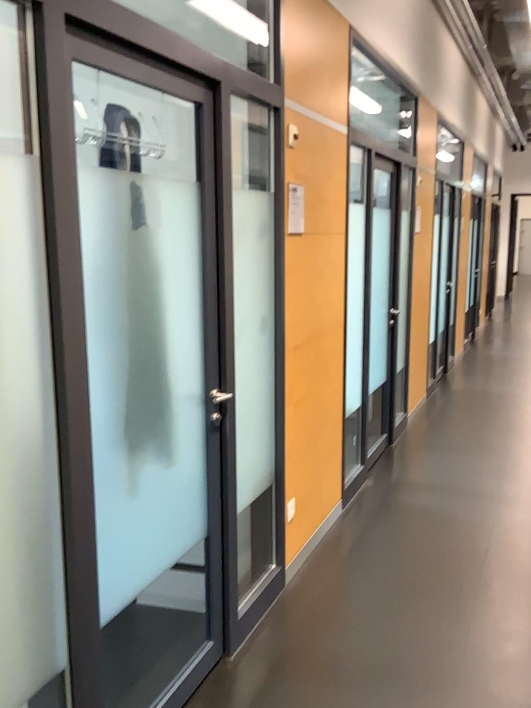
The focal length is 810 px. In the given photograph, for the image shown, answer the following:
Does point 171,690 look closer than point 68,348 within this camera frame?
No

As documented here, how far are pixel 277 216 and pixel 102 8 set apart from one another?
59.6 inches

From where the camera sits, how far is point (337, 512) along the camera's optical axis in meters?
4.37

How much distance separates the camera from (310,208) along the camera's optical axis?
3.79 metres

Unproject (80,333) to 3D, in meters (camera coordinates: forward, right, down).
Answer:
(1.97, -0.45, -0.05)

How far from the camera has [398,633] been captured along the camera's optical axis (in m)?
3.16

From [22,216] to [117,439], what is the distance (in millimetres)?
720

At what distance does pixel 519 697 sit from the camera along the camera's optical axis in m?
2.69

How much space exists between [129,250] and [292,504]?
1.81m

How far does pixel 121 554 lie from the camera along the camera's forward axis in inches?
90.8

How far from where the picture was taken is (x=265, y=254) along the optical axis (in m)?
3.36

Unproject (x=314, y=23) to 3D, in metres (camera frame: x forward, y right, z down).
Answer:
(3.71, 0.23, -1.50)

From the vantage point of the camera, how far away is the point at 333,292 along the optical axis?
4044 millimetres

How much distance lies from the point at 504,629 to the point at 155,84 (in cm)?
242

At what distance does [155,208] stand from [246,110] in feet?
2.97

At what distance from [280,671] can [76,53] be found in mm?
2167

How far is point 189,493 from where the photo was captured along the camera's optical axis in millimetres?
2768

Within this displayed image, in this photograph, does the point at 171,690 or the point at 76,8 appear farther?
the point at 171,690

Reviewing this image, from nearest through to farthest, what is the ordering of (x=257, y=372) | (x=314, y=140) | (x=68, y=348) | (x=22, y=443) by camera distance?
(x=22, y=443) < (x=68, y=348) < (x=257, y=372) < (x=314, y=140)

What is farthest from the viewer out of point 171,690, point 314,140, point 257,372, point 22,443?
point 314,140

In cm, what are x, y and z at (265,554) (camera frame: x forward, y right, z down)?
(358, 0, 90)

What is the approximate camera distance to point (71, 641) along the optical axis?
2015 mm
